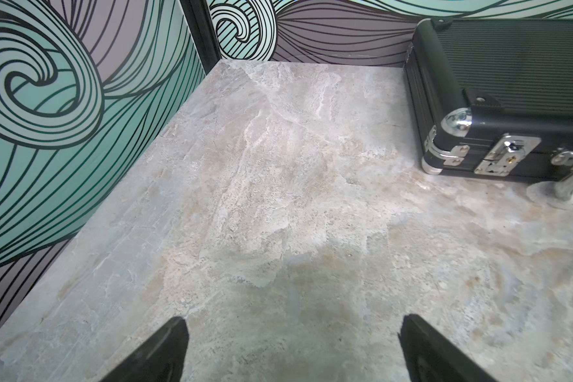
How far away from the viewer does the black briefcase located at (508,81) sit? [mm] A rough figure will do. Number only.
193

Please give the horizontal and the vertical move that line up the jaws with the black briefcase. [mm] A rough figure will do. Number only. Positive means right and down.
[190, -88]

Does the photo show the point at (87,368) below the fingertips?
yes

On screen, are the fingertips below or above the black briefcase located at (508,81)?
below

